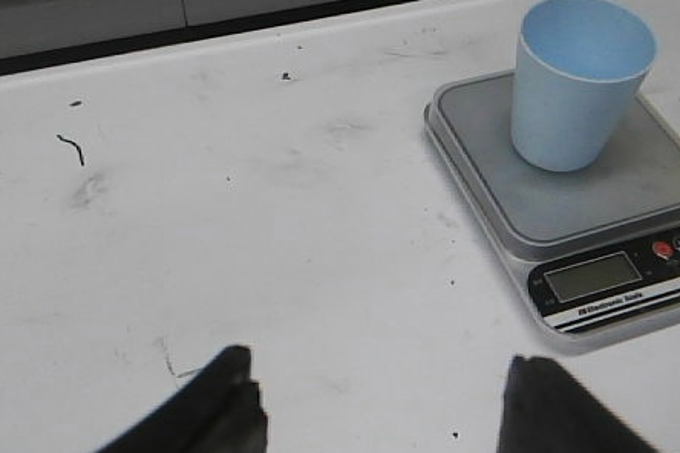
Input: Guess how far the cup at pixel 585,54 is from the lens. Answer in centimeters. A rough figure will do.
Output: about 45 cm
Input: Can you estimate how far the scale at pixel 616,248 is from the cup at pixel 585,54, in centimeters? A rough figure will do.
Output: about 12 cm
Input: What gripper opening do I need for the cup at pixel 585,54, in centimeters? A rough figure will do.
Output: about 7 cm
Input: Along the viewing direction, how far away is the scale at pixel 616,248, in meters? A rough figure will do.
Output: about 0.45 m
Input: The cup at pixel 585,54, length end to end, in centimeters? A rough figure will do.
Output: about 10 cm
